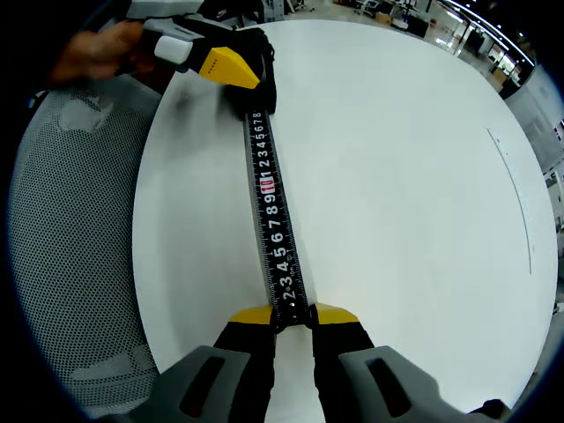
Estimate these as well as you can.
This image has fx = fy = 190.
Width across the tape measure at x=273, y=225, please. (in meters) 0.025
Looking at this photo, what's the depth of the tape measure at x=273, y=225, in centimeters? 12.7
